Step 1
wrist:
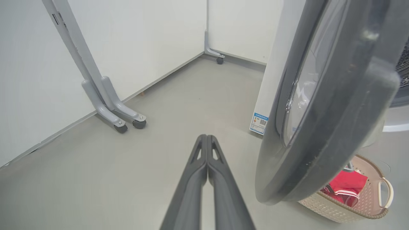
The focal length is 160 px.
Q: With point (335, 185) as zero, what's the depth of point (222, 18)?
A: Approximately 596 mm
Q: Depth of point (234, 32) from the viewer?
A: Approximately 1070 mm
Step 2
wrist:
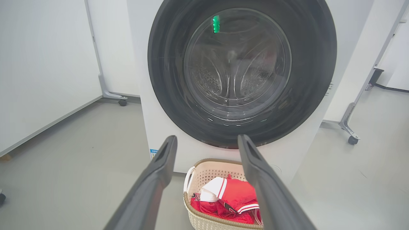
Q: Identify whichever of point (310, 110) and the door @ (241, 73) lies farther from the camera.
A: The door @ (241, 73)
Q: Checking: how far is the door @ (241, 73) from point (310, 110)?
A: Approximately 219 mm
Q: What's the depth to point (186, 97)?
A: Approximately 502 mm
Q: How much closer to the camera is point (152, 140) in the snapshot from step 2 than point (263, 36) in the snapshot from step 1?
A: 362 mm
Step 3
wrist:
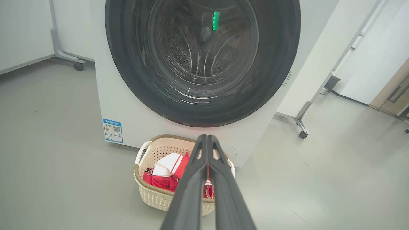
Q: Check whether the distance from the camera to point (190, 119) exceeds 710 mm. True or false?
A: False
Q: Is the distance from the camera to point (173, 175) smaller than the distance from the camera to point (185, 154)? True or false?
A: True
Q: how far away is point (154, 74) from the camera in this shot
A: Approximately 466 mm
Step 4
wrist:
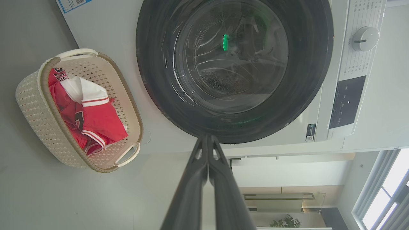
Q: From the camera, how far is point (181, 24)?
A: Approximately 404 mm
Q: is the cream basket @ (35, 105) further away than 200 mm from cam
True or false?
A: True
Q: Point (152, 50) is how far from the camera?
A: Approximately 415 mm
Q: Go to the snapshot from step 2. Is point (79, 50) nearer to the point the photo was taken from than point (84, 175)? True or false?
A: False
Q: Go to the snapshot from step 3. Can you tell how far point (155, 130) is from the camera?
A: Approximately 581 mm
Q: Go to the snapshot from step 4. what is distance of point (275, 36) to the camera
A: Approximately 399 mm
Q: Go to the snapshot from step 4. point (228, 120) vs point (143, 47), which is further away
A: Point (228, 120)
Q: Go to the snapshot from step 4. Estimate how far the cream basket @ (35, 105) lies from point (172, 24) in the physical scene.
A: Approximately 348 mm
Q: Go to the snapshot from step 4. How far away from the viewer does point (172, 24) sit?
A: Approximately 396 mm
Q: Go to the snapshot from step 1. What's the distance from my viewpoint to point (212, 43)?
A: Approximately 1218 mm
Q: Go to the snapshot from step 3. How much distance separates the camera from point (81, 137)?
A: Approximately 551 mm
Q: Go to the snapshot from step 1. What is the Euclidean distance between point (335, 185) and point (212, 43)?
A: Approximately 1167 mm
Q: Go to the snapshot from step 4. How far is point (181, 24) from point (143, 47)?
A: Approximately 119 mm
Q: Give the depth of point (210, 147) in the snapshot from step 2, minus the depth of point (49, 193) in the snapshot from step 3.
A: 210 mm
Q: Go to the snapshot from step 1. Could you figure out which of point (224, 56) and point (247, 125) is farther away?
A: Point (224, 56)
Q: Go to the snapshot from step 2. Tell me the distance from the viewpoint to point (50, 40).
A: Approximately 729 mm
